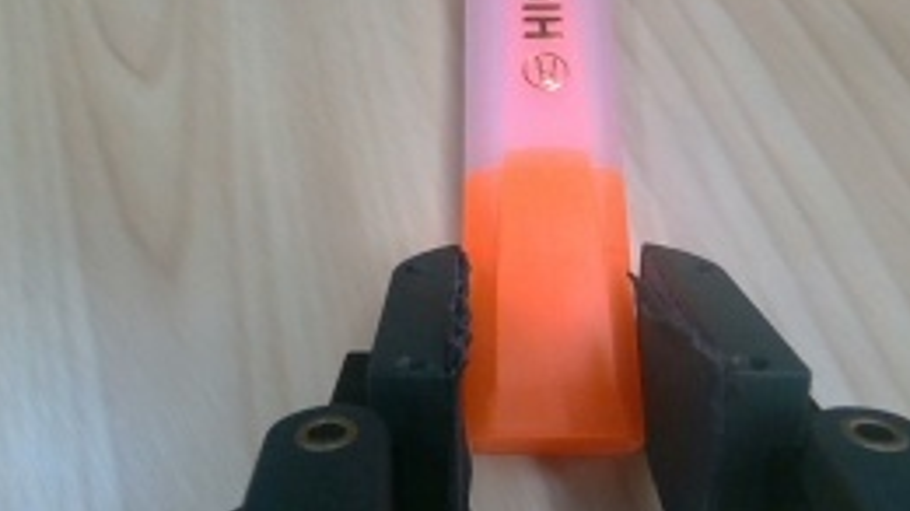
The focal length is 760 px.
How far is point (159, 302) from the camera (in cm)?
11.9
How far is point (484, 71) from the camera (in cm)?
10.7
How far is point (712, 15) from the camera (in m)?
0.142
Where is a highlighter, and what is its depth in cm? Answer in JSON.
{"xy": [540, 110], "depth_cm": 10.1}
